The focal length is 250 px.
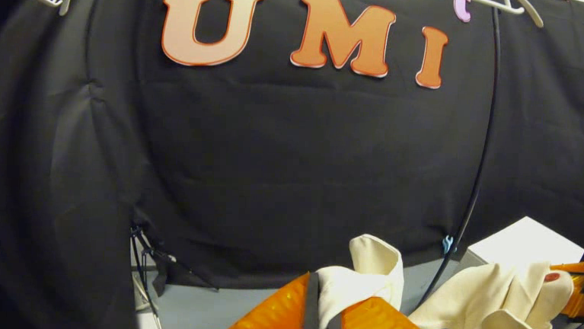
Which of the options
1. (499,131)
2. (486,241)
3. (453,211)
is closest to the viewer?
(486,241)

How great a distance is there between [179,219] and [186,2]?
81.2cm

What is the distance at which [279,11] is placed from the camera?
0.569 m

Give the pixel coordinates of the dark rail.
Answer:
(493, 115)

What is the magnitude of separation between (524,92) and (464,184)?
1.887 ft

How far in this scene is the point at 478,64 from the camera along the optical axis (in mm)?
673

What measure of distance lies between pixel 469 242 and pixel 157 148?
1.400 metres

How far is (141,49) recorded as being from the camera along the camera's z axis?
1.844 feet

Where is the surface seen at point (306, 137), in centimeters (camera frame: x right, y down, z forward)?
(4.2, -9.1, 71.6)

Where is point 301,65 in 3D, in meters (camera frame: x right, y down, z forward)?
(0.019, -0.316, 0.632)

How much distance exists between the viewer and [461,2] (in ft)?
1.828

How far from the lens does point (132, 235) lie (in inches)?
28.03

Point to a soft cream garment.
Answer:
(369, 269)

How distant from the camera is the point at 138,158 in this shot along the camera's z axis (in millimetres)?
696

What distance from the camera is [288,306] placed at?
0.085 m

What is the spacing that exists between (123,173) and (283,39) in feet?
2.216

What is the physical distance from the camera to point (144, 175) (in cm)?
72.0

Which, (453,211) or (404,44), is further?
(453,211)

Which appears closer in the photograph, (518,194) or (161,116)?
(161,116)
